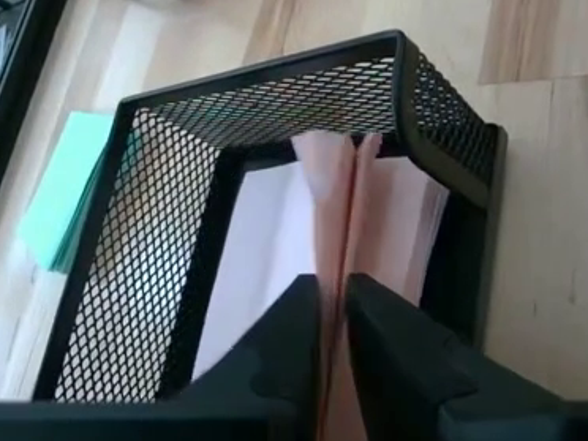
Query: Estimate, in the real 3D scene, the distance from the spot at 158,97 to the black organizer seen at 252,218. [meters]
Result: 0.053 m
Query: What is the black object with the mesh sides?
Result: A desk tray or organizer
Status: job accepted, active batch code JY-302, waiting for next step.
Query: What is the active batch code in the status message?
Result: The active batch code is JY-302.
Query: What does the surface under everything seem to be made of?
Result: It seems to be made of wood.
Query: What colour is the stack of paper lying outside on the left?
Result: Mint green
